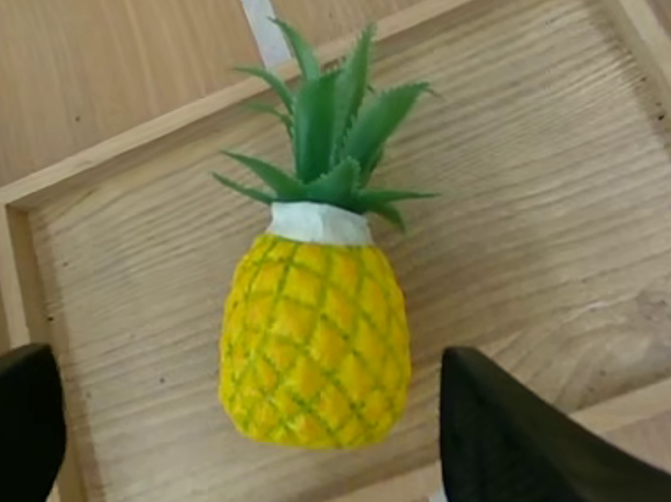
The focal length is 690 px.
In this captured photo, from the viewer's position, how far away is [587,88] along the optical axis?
24.3 centimetres

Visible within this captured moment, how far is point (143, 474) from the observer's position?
0.255m

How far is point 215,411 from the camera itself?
253mm

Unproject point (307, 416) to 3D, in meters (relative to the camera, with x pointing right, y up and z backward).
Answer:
(-0.008, -0.045, -0.192)

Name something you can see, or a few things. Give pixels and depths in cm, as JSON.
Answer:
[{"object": "pineapple", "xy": [314, 330], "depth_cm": 19.2}]

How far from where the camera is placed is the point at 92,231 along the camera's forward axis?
278 millimetres

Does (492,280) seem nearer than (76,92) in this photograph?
Yes

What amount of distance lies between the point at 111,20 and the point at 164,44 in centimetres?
3.3

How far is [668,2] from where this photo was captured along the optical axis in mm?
250

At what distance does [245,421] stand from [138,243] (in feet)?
0.337

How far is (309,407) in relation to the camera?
0.191 m

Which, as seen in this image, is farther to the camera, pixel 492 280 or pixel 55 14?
pixel 55 14

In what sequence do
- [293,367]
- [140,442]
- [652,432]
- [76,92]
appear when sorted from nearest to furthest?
[293,367] → [652,432] → [140,442] → [76,92]

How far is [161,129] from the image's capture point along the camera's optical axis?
0.262 metres

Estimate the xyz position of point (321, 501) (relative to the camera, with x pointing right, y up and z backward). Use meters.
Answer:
(-0.005, -0.084, -0.239)

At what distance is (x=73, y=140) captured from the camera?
0.982ft

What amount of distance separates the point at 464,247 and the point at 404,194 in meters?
0.047

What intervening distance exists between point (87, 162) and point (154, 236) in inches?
1.56
